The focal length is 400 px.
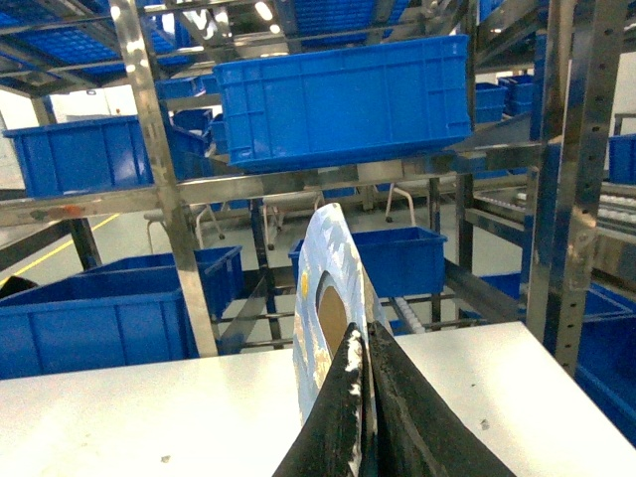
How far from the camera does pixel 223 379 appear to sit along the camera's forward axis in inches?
28.58

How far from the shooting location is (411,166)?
662 mm

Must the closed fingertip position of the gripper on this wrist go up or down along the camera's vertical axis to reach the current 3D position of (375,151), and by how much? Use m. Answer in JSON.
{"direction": "up", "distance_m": 0.182}

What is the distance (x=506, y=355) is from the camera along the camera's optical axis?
696 mm

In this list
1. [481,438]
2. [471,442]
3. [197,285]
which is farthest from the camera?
[197,285]

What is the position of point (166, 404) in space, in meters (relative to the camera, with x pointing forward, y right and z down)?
(0.682, -0.278, 0.274)

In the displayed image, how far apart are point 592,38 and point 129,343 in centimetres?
103.7

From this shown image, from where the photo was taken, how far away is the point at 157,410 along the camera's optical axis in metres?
0.669

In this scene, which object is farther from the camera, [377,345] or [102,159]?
[102,159]

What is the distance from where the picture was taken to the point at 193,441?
23.62 inches

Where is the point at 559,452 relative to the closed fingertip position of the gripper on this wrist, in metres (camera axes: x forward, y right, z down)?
(0.407, 0.288, 0.244)

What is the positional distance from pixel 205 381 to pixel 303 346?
2.034 feet

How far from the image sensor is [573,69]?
0.676 m

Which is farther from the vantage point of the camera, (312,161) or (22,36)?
(22,36)

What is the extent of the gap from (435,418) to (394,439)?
0.014 m

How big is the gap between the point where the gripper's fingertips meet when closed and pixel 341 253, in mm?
34

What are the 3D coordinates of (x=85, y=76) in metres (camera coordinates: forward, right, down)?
(1.199, -0.732, -0.515)

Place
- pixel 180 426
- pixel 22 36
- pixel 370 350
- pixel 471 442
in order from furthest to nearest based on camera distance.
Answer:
pixel 22 36 > pixel 180 426 > pixel 370 350 > pixel 471 442

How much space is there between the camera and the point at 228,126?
0.662m

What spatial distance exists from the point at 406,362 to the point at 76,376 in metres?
0.898

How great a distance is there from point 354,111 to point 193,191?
0.301m

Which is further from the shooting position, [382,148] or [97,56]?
[97,56]

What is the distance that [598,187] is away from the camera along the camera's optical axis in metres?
0.717

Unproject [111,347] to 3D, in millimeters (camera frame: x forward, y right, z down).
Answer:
(861, -470, 221)

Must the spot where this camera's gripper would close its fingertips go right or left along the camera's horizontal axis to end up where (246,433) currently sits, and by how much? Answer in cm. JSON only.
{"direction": "left", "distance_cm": 13.2}

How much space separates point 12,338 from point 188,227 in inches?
20.39

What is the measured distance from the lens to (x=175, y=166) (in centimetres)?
67.7
